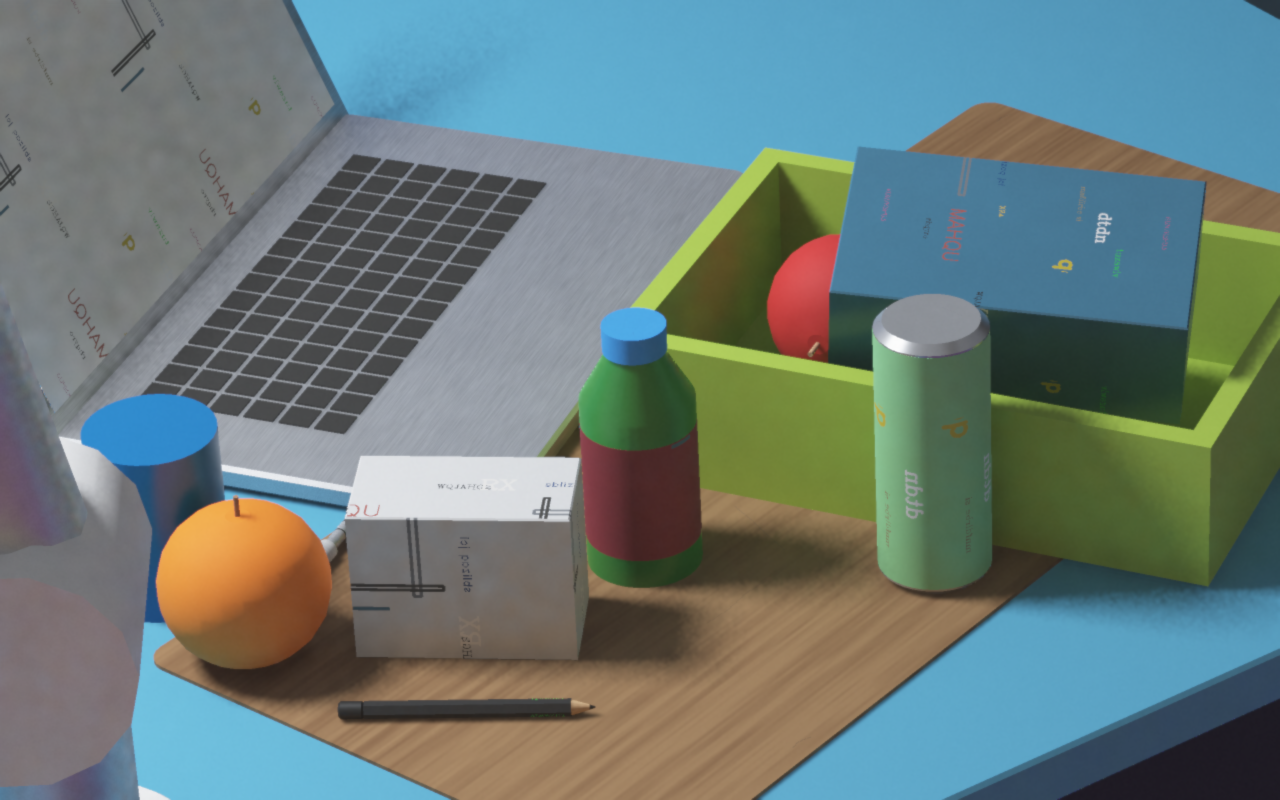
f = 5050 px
I'd like to know the distance between the can located at 933,443 and the box located at 468,557. I need it in cm.
Answer:
22
If I'm looking through this camera, how far away is the box located at 468,557 (cm)?
Answer:
227
How far apart, point to point, are the spot at pixel 992,787 and the pencil located at 461,708 (cm)?
Answer:
24
Looking at this photo, what's the depth of the can located at 933,443 (cm)?
Answer:
228
Say the depth of the pencil located at 461,708. I need it in cm.
Answer:
225
Estimate how far from the lens the laptop located at 303,245 is. I need it in cm.
Answer:
261
Give me the depth of the spot at pixel 992,787. I need it in cm.
Answer:
221
